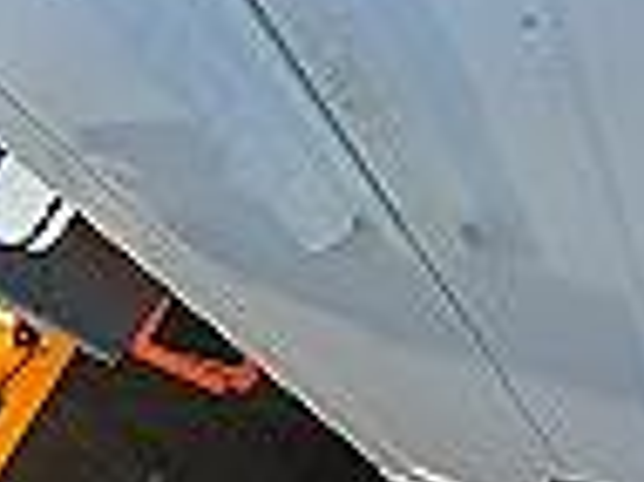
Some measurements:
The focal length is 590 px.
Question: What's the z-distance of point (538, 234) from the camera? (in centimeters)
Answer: 28.5 centimeters

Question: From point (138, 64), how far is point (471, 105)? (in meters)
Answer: 0.176 meters

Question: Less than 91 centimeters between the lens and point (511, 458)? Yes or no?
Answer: Yes

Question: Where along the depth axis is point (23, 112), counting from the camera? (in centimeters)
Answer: 42.9 centimeters

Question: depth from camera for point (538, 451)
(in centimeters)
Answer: 58.7 centimeters

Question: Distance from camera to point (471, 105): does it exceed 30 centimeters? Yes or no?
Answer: No

